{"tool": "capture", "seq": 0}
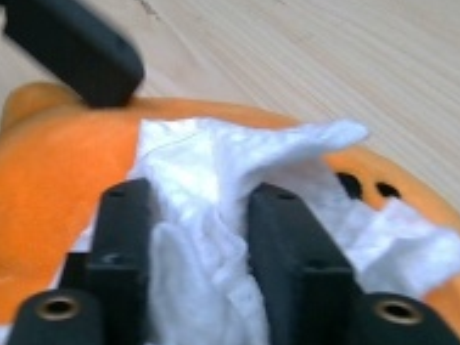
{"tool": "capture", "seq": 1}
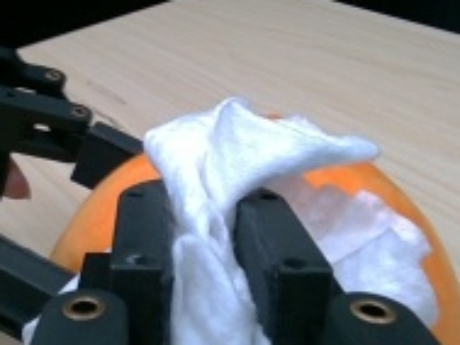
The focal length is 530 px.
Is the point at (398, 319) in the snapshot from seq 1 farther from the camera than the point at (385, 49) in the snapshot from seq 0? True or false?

false

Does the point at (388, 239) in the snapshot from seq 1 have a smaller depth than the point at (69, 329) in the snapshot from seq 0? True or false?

false

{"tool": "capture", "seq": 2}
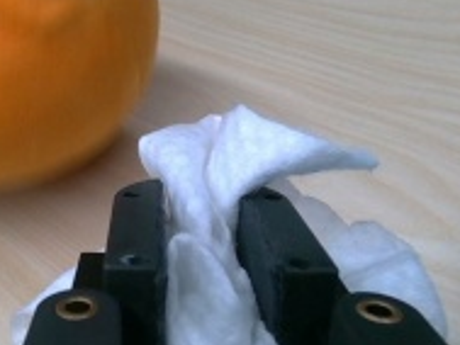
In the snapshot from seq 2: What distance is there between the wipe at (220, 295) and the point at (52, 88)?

around 11.7 centimeters

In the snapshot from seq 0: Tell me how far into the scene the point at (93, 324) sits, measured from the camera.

around 6.1 centimeters

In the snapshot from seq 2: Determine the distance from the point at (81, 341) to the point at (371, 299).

around 3.7 centimeters

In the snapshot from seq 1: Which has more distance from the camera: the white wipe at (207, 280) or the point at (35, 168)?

the point at (35, 168)

